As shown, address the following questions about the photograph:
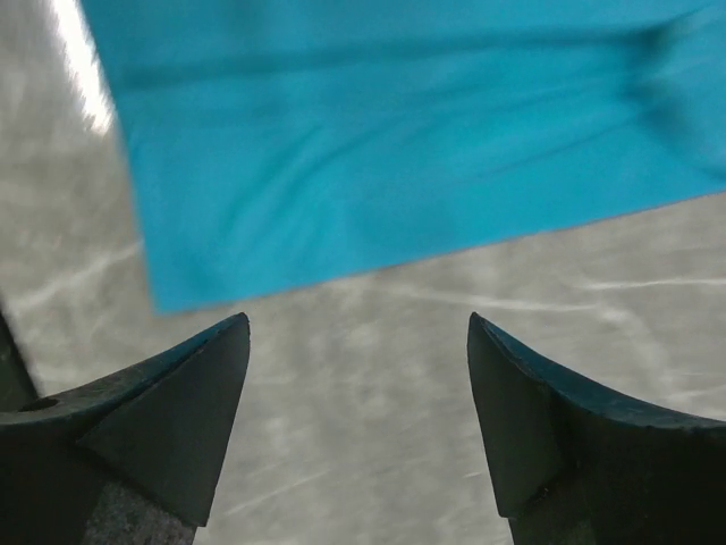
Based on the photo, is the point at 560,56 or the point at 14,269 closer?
the point at 14,269

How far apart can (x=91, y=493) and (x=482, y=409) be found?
0.319ft

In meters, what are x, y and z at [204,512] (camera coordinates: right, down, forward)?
(-0.043, 0.062, 0.113)

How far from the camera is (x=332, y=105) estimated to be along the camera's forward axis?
0.283m

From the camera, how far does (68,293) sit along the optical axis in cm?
27.0

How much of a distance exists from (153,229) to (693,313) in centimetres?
46.8

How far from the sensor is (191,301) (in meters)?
0.290

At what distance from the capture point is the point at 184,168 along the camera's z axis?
27.1 centimetres

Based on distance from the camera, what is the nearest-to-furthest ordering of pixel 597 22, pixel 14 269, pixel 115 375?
pixel 115 375 < pixel 14 269 < pixel 597 22

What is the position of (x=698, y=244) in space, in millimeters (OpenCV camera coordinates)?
(296, -23, 400)

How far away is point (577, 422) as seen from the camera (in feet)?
0.224

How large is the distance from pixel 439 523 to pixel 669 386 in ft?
0.853

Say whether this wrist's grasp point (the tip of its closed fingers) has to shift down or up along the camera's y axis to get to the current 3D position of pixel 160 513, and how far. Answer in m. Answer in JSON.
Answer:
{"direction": "down", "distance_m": 0.030}

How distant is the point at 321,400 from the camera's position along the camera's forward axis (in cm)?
33.2

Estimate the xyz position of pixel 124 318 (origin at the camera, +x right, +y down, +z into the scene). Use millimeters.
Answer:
(-158, 31, 282)

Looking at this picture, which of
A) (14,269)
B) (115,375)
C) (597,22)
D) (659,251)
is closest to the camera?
(115,375)

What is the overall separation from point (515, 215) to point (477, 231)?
0.034 metres

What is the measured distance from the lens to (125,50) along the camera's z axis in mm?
248

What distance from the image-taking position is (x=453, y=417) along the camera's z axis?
0.369 m

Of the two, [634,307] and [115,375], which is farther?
[634,307]

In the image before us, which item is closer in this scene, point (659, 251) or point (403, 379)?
point (403, 379)

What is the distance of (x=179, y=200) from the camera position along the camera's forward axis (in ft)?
0.900

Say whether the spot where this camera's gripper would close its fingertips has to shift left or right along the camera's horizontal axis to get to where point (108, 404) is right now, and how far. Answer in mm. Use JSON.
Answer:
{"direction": "left", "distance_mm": 40}

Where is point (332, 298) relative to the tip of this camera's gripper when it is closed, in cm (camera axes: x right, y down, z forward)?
(-2.2, 0.1, 16.8)

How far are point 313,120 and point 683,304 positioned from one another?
375 mm

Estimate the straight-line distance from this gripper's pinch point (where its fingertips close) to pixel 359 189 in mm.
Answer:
169

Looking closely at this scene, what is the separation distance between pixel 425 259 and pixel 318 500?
20.8 cm
